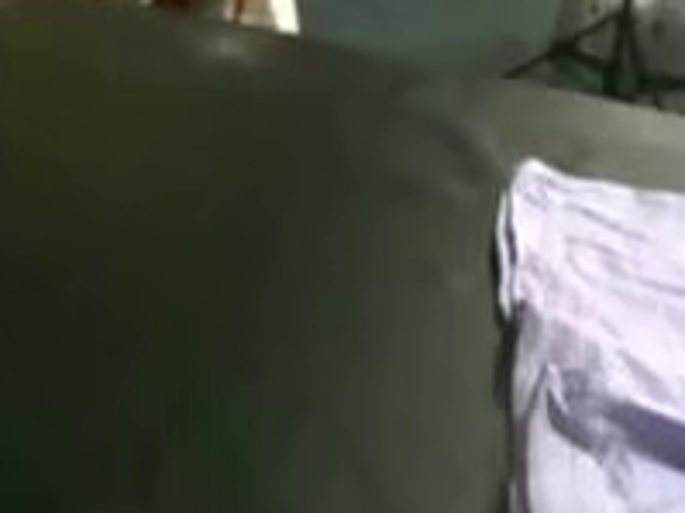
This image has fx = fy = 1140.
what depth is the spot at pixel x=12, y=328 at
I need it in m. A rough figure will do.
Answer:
The spot at pixel x=12, y=328 sits about 0.34 m away.
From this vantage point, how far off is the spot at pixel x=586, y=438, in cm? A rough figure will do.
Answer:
It's 31 cm away.
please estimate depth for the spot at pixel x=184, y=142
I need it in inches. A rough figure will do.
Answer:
19 in.
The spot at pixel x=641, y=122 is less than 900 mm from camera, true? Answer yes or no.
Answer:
yes
